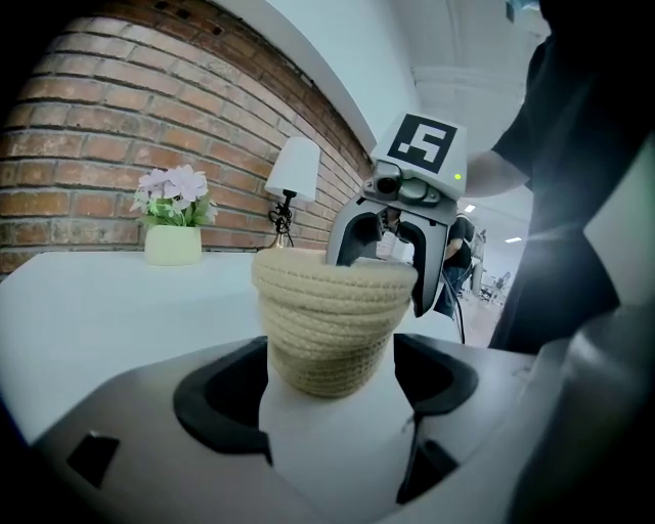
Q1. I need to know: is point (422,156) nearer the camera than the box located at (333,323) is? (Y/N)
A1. N

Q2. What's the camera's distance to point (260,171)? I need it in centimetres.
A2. Close to 42.7 cm.

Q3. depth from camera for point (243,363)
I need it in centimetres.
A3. Depth: 6.9 cm.

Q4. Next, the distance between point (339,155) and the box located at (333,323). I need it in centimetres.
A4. I get 86.2 cm.

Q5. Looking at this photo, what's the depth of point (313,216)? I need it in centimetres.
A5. Its depth is about 71.3 cm.

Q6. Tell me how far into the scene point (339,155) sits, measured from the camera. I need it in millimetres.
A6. About 709 mm from the camera.

